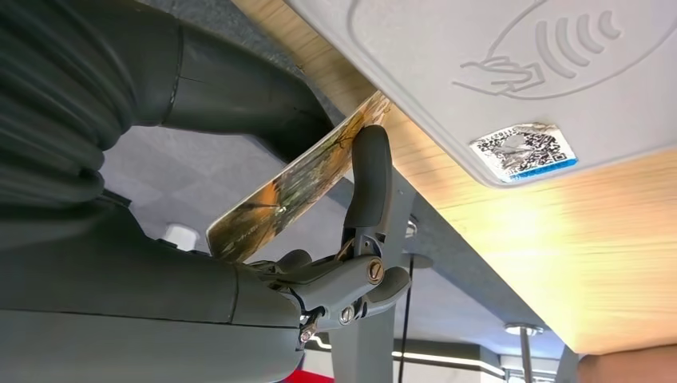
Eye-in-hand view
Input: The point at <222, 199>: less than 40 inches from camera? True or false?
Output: false
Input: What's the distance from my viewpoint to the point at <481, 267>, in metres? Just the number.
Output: 2.122
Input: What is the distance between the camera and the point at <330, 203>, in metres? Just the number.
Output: 1.862
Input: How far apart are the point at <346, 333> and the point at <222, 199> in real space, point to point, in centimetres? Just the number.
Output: 140.7
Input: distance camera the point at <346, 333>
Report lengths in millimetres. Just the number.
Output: 1087
